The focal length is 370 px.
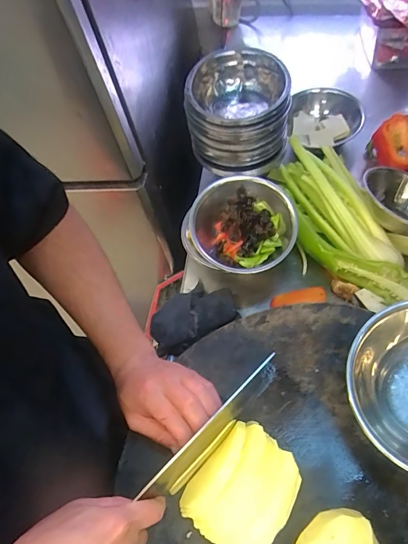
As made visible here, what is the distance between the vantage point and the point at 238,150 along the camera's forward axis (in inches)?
25.62

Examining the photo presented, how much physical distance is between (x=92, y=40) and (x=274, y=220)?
12.22 inches

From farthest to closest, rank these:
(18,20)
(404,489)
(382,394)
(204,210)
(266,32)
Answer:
1. (266,32)
2. (204,210)
3. (18,20)
4. (382,394)
5. (404,489)

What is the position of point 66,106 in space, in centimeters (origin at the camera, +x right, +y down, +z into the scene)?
(-17.3, -20.9, 58.4)

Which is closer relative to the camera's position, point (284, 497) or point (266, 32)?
point (284, 497)

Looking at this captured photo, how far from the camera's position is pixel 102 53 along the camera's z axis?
0.56 meters

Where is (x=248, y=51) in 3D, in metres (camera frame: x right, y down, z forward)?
(0.087, -0.356, 0.696)

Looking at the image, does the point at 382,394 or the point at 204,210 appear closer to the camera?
the point at 382,394

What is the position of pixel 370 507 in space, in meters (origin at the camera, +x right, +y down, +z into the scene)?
(0.169, 0.241, 0.312)

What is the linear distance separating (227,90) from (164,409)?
22.87 inches

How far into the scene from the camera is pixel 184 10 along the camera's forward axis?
112.4 cm

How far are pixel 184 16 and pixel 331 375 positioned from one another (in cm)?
107.3

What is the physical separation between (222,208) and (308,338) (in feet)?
0.84

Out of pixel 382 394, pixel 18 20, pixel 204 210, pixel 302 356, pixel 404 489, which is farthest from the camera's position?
pixel 204 210

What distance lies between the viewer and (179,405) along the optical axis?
13.46 inches

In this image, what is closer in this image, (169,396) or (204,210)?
(169,396)

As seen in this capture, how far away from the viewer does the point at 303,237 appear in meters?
0.59

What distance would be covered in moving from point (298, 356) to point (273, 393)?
0.06m

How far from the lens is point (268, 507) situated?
31.6 centimetres

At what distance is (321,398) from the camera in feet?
1.27

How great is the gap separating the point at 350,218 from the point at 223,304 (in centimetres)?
24.6

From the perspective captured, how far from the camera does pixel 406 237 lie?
22.50 inches

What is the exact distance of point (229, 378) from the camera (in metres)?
0.43
